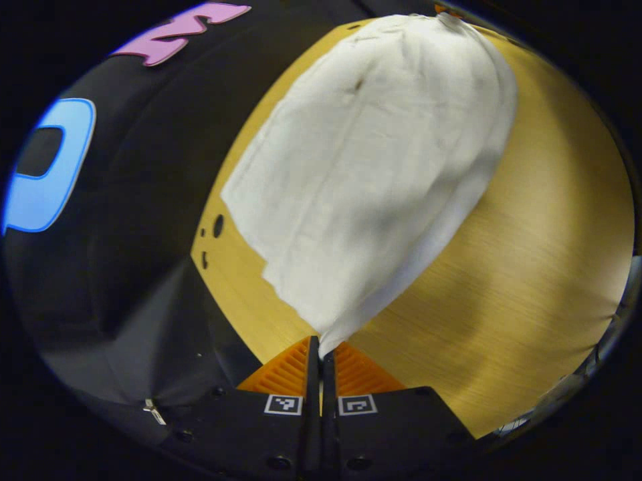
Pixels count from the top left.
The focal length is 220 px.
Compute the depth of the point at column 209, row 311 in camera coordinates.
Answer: 0.507 m
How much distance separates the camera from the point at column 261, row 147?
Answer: 0.359 m
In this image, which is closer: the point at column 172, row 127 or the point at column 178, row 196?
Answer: The point at column 172, row 127
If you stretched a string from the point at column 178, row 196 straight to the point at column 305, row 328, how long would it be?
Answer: 0.428 m
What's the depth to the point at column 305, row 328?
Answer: 0.237 m
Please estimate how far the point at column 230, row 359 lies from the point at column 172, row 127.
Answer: 0.669 m
